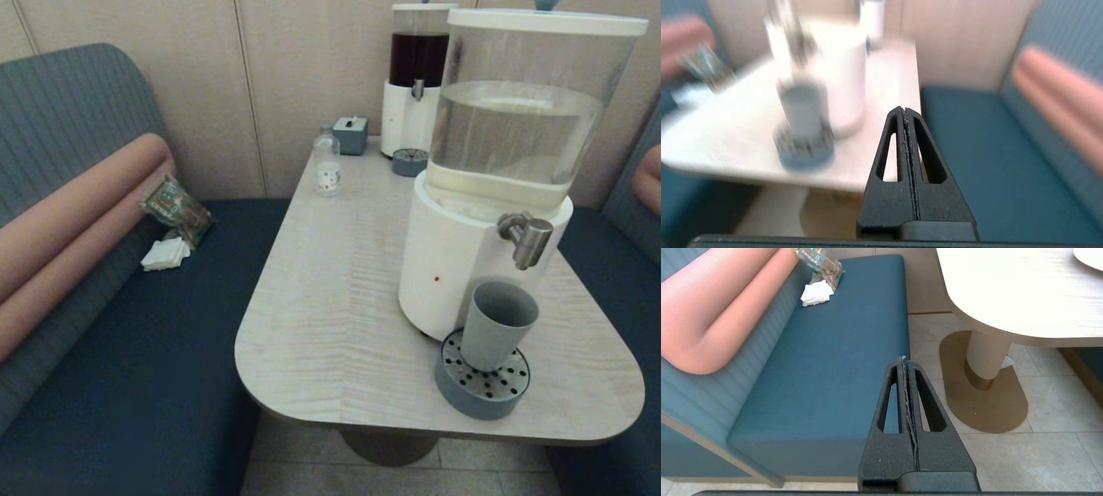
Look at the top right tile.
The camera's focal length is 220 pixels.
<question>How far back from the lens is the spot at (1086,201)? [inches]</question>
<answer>30.2 in or so.</answer>
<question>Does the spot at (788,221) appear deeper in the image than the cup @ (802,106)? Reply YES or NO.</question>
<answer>YES.</answer>
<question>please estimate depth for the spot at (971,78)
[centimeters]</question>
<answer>Maybe 139.4 cm.</answer>
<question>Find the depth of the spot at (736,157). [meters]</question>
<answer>0.445 m from the camera.</answer>
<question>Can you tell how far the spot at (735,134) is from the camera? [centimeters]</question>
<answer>It's about 49.7 cm away.</answer>
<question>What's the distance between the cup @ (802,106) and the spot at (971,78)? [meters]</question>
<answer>About 1.243 m, straight-line.</answer>
